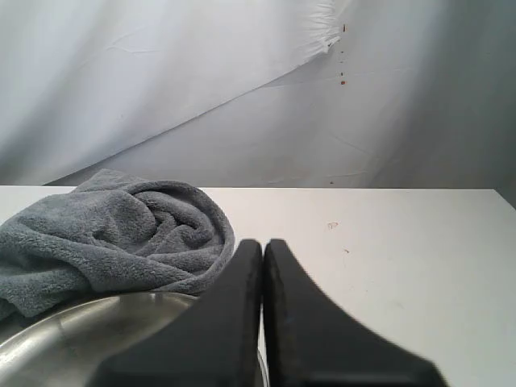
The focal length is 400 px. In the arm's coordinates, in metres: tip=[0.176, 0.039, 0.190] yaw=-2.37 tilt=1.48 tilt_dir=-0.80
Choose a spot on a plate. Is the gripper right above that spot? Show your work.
Plate: at (97, 338)
Going straight down, the gripper lands: below the image
Offset right in the image ≈ -0.162 m
Offset up in the image ≈ 0.191 m
Image right, in the arm's axes = (cos(yaw), sin(yaw)) = (cos(-2.37), sin(-2.37)) = (-0.717, -0.697)
Image up, in the arm's axes = (-sin(yaw), cos(yaw)) = (0.697, -0.717)
Move = offset right × image right + offset up × image up = -0.162 × (-0.717, -0.697) + 0.191 × (0.697, -0.717) = (0.249, -0.024) m
Goal = tip + move = (0.176, 0.039) + (0.249, -0.024) = (0.425, 0.015) m
Distance to move = √(0.249² + (-0.024)²) = 0.250 m
Lined up (within 0.02 m)? 0.250 ≥ 0.02, so no
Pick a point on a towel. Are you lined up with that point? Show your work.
Towel: at (113, 234)
Going straight down, the gripper lands: below the image
Offset right in the image ≈ -0.179 m
Offset up in the image ≈ 0.315 m
Image right, in the arm's axes = (cos(yaw), sin(yaw)) = (cos(-2.37), sin(-2.37)) = (-0.717, -0.697)
Image up, in the arm's axes = (-sin(yaw), cos(yaw)) = (0.697, -0.717)
Move = offset right × image right + offset up × image up = -0.179 × (-0.717, -0.697) + 0.315 × (0.697, -0.717) = (0.348, -0.101) m
Goal = tip + move = (0.176, 0.039) + (0.348, -0.101) = (0.524, -0.062) m
Distance to move = √(0.348² + (-0.101)²) = 0.362 m
Lined up (within 0.02 m)? 0.362 ≥ 0.02, so no
